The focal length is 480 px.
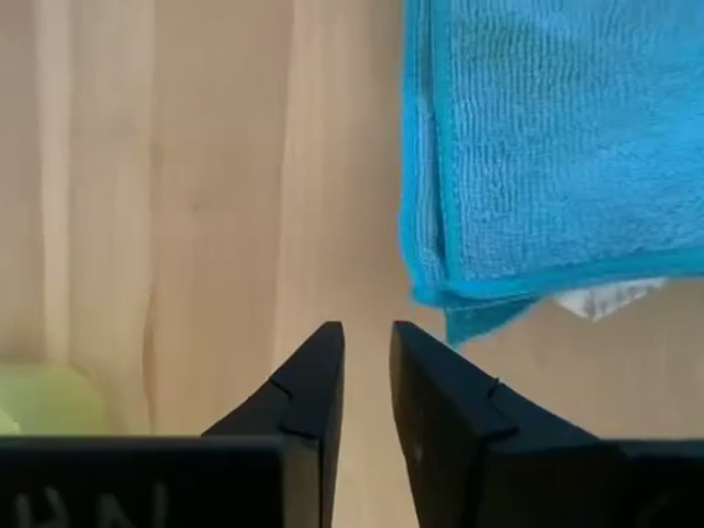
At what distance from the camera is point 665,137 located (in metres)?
0.147

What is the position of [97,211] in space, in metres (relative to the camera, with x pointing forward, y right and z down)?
(0.171, -0.095, -0.019)

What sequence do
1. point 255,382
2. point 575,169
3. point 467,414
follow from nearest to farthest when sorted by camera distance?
1. point 467,414
2. point 575,169
3. point 255,382

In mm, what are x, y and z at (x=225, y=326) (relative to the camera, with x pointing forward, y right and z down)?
(173, -47, 23)

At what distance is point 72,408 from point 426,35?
0.595 feet

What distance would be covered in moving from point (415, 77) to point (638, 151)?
0.233ft

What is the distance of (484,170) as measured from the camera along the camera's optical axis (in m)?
0.150

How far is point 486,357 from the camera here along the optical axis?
165 millimetres

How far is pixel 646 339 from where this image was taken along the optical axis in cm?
15.9

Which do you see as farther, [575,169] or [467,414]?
[575,169]

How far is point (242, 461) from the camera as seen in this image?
34 millimetres

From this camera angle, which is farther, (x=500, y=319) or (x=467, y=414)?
(x=500, y=319)

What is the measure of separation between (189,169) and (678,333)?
6.78 inches

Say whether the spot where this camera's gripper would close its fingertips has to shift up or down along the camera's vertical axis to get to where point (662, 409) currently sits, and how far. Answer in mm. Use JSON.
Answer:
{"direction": "down", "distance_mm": 28}

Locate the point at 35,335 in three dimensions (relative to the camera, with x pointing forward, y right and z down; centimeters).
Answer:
(18.1, -12.7, 2.9)

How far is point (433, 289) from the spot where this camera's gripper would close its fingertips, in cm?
5.1

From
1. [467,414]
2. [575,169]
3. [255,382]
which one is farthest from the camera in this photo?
[255,382]

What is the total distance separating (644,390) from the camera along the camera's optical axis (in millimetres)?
162

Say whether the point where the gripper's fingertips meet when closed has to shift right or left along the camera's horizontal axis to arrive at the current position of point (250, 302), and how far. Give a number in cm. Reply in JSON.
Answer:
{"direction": "left", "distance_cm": 4.0}

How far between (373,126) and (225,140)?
0.051 metres

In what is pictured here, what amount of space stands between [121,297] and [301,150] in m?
0.088

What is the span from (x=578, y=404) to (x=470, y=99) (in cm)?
10.8

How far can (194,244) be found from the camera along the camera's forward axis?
169 mm

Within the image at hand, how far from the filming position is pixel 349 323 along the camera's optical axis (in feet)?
0.552

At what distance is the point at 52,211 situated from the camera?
173 mm

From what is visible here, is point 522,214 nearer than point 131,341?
Yes

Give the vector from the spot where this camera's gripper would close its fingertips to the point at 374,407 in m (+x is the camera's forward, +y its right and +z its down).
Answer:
(0.062, 0.005, 0.032)
